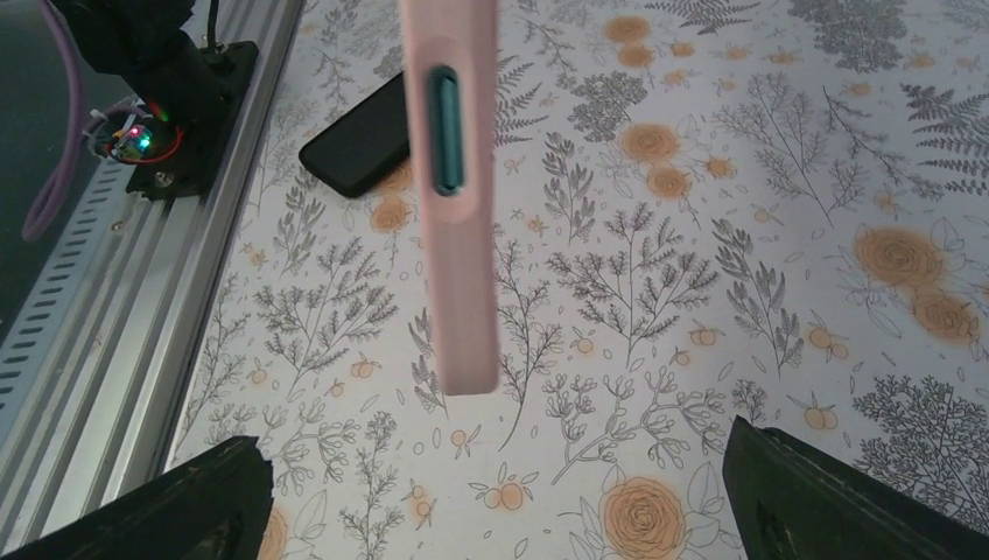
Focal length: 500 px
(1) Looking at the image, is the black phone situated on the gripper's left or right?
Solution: left
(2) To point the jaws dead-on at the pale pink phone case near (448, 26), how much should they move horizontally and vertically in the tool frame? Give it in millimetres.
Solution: 9 left / 74 up
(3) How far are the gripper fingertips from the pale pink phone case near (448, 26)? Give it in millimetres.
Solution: 75
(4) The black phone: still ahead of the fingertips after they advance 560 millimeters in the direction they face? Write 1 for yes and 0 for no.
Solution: 0
